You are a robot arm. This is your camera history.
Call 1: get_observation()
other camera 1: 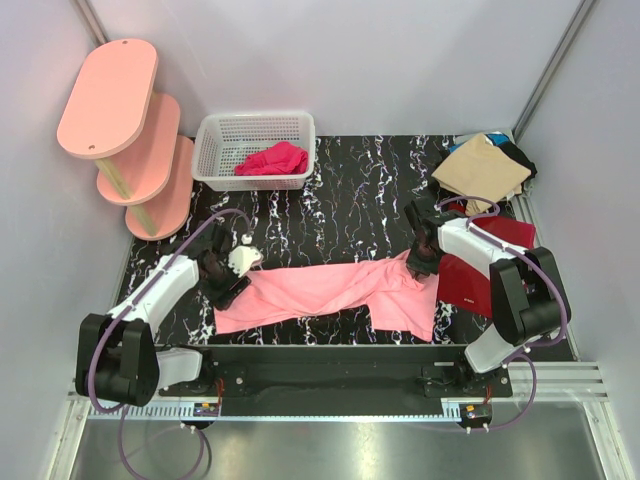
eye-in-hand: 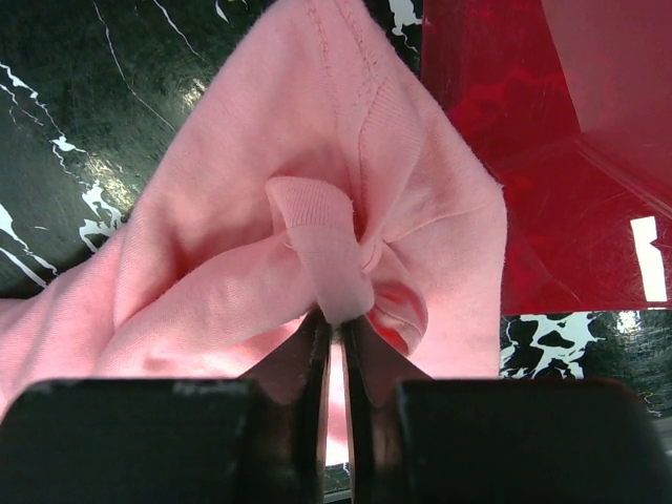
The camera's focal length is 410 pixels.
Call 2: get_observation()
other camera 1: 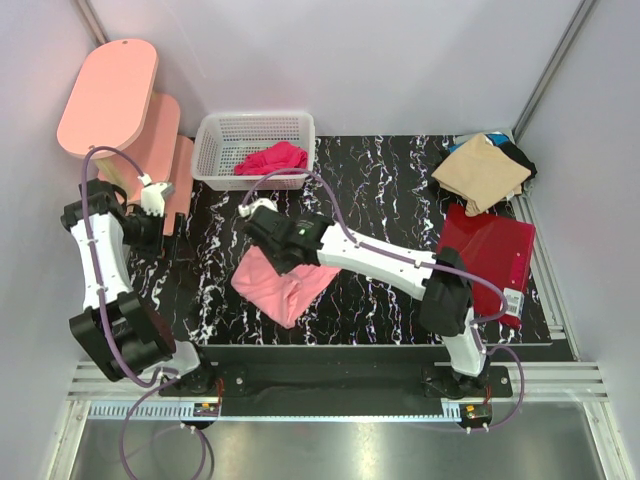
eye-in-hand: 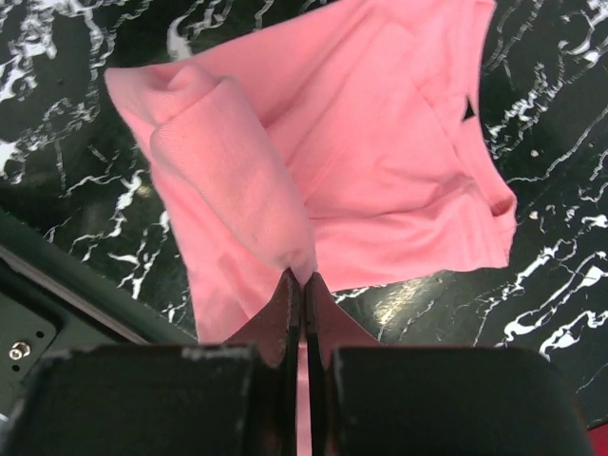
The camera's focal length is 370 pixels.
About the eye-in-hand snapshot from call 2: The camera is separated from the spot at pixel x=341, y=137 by 257 millimeters.
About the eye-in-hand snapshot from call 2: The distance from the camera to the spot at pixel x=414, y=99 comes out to 249 millimeters.
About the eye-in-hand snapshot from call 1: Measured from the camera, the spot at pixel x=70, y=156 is 137 millimeters away.
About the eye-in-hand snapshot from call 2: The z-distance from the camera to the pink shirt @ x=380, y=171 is 267 millimeters.
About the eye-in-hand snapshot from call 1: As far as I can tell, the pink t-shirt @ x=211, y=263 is 131 millimeters from the camera.
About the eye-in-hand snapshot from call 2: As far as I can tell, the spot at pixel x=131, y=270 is 295 millimeters from the camera.
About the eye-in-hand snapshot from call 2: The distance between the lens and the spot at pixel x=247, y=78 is 251 millimeters.
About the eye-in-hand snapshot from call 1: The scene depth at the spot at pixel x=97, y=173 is 140 millimeters.
